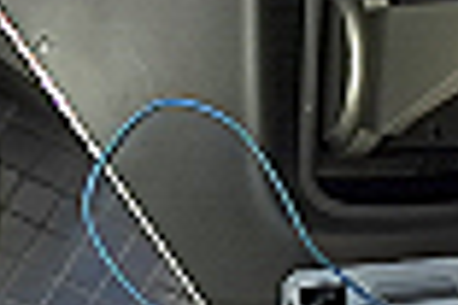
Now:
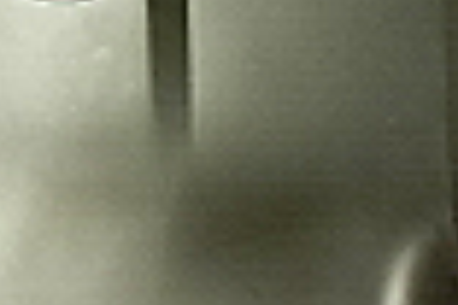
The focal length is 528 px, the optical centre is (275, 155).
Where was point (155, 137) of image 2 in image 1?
out of view
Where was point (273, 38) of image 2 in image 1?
out of view
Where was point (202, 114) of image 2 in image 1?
out of view
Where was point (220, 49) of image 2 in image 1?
out of view
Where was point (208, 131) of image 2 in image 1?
out of view
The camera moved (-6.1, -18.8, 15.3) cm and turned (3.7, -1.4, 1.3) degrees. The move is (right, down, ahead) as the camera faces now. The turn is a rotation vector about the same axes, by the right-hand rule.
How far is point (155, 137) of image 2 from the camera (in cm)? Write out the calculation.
Match in image 1: out of view, so can't triangulate
Depth by eye ≈ 21.9 cm
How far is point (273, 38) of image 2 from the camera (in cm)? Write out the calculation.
Match in image 1: out of view, so can't triangulate
Depth by eye ≈ 23.1 cm
